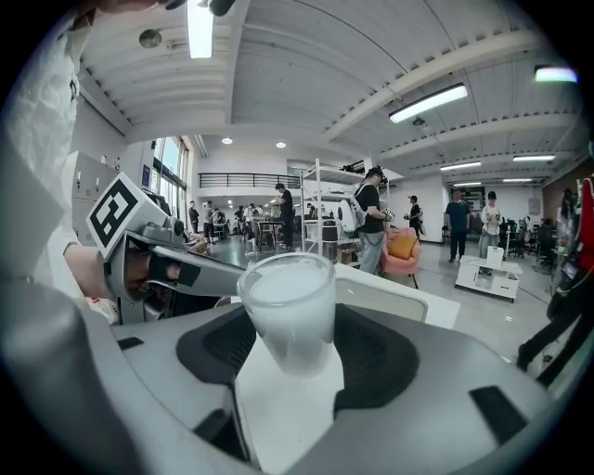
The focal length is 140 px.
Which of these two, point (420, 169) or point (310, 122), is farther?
point (420, 169)

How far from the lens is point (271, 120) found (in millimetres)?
2145

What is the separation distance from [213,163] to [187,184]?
160.8cm

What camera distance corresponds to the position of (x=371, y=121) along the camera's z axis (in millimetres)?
2092

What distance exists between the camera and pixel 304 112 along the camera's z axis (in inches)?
79.37

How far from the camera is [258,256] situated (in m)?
3.093

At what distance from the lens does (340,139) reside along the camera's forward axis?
9.284ft

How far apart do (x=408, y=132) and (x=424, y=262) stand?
2.988 metres

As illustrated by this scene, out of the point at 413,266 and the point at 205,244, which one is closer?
the point at 413,266

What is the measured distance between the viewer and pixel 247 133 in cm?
214.9

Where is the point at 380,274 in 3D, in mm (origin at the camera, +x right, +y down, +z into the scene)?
(1433, 675, 2160)

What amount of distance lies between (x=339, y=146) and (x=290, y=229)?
239.7cm

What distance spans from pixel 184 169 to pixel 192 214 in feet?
8.333

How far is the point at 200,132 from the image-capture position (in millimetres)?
1779

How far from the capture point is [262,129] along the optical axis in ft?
6.924

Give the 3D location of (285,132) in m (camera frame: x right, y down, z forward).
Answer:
(-0.211, -1.940, 2.298)

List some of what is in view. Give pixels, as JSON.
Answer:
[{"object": "cup", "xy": [286, 312]}]

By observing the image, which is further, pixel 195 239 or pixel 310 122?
pixel 195 239
